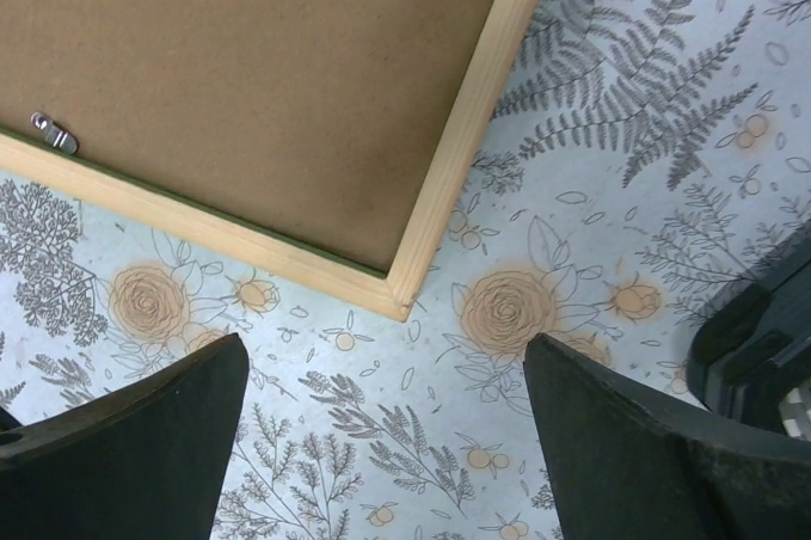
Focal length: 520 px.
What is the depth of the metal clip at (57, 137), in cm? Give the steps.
True size ≈ 2.3 cm
Opposite edges: (33, 116), (74, 152)
Size in the image = sqrt((74 - 33)^2 + (152 - 116)^2) = 55 px
Distance from the camera = focal length * true size / size in the image = 520 * 2.3 / 55 = 21.7 cm
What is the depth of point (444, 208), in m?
0.206
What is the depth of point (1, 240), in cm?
24.9
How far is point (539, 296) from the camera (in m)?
0.233
